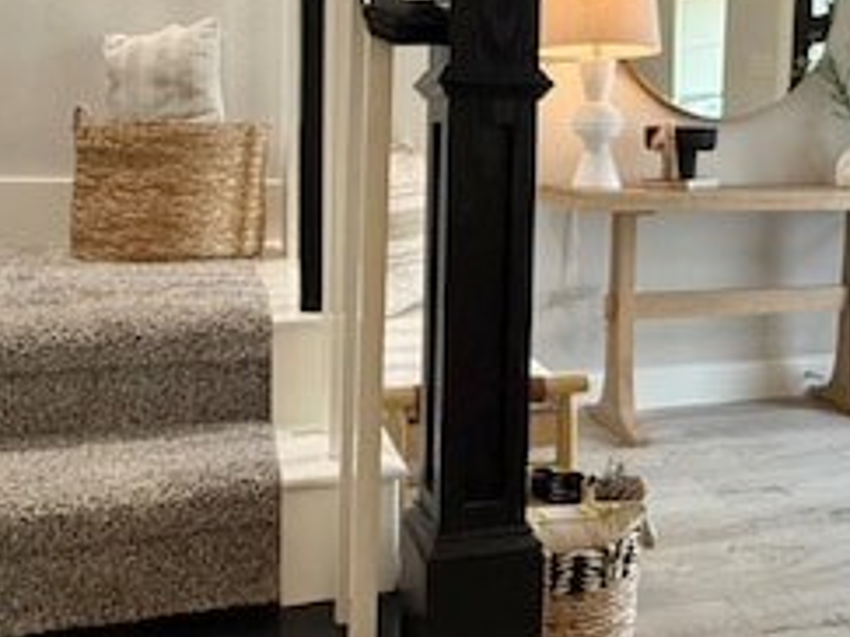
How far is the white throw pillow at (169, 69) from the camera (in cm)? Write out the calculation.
Opposite edges: (102, 69), (221, 69)
Real size ≈ 27.3 cm
Apparent size = 221 − 102 = 119 px
Focal length ≈ 960 px
Depth = focal length × real size ÷ apparent size = 960 × 27.3 ÷ 119 = 220.2 cm
